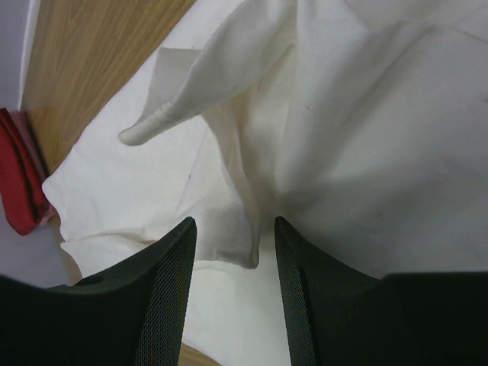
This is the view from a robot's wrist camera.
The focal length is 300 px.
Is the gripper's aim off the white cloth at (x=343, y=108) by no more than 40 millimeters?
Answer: no
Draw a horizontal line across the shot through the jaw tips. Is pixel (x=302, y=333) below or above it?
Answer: Pixel (x=302, y=333) appears below the jaw tips in the shot.
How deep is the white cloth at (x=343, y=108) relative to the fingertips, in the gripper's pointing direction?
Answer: I'd say 14 millimeters.
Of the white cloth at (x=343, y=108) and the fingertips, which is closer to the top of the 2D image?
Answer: The white cloth at (x=343, y=108) is nearer the top of the 2D image than the fingertips.
